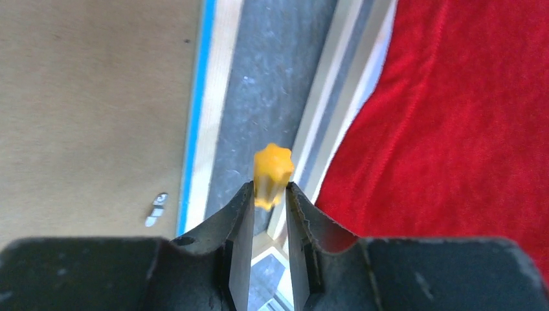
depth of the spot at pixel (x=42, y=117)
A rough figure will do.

~11 cm

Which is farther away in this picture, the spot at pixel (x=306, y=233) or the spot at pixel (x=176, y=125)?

The spot at pixel (x=176, y=125)

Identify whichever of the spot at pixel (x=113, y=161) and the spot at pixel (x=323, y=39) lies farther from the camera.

The spot at pixel (x=323, y=39)

